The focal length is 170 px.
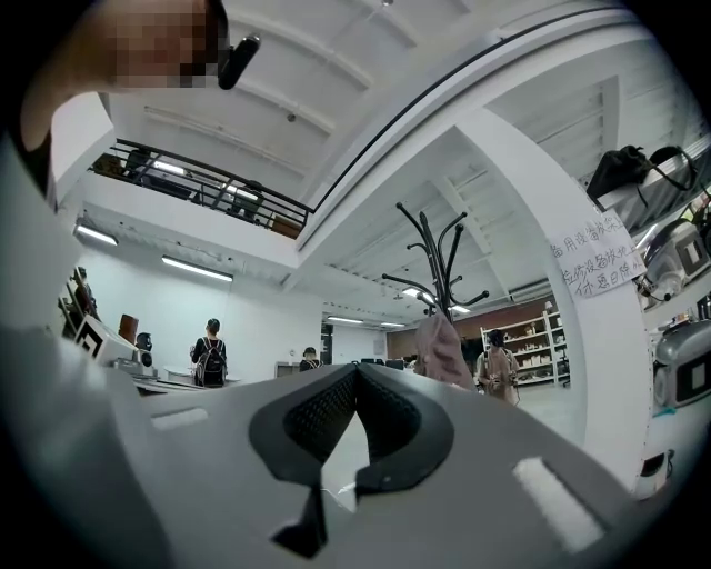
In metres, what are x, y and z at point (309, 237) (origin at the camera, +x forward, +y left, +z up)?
(2.090, 0.624, 0.585)

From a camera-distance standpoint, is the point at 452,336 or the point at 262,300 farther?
the point at 262,300

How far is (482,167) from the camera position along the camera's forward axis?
107.1 centimetres

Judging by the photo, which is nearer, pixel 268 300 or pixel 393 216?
pixel 393 216

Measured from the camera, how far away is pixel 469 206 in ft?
4.85

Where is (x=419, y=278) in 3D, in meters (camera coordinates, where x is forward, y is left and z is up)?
(3.047, -1.164, 0.074)

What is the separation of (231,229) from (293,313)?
1.96m

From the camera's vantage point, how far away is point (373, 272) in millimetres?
2894

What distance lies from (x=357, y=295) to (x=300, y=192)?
3060mm

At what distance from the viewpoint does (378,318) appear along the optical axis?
4.46m

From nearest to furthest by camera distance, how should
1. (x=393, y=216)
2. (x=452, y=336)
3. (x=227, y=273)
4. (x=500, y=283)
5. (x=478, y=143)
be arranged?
(x=452, y=336), (x=478, y=143), (x=393, y=216), (x=227, y=273), (x=500, y=283)

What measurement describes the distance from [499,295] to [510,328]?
3.020 feet

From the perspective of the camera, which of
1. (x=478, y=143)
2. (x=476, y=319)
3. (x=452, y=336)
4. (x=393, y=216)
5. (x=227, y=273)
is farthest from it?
(x=476, y=319)

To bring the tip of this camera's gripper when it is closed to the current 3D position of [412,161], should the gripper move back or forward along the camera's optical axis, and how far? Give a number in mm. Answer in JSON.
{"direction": "forward", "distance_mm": 820}

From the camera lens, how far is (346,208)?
146.4 cm

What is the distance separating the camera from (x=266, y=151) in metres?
3.26

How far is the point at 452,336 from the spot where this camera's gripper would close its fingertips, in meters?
0.36

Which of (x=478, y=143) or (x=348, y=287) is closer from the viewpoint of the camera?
(x=478, y=143)

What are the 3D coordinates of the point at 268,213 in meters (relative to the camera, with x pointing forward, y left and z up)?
(2.563, 1.529, 1.173)

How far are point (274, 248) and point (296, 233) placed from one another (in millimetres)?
508

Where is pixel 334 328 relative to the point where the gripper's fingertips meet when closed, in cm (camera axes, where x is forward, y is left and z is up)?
(405.9, 56.8, -112.3)

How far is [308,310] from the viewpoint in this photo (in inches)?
135.45

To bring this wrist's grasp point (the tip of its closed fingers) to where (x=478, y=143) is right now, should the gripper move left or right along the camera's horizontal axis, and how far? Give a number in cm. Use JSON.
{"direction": "right", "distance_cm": 57.7}

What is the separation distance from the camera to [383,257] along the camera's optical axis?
244.9 centimetres

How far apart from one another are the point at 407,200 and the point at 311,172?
324.9 centimetres

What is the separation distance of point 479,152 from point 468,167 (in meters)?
0.68

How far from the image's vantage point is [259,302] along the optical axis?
9.543 ft
